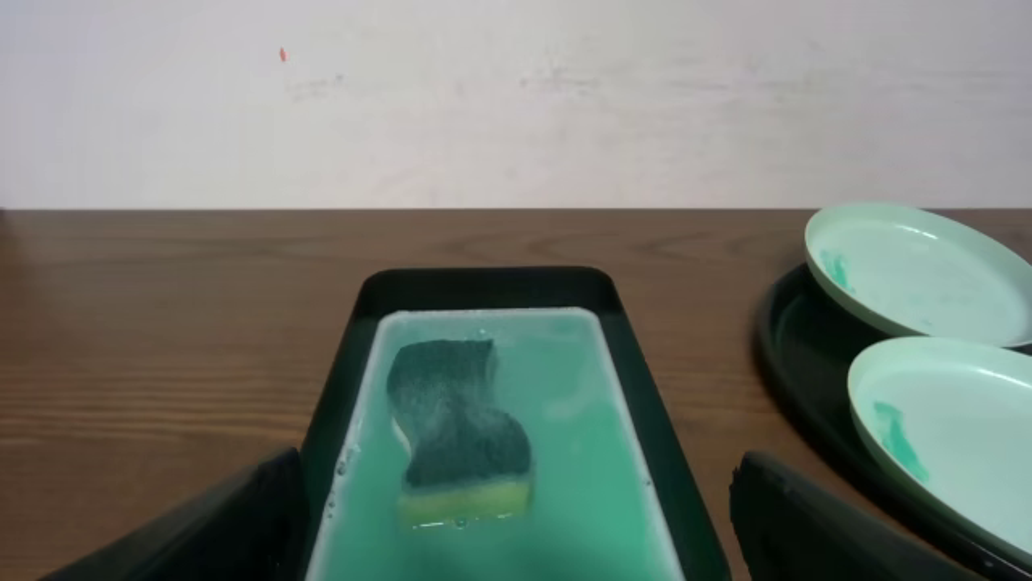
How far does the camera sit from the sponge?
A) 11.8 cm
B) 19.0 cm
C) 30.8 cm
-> C
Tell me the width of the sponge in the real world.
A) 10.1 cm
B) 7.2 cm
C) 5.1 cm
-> B
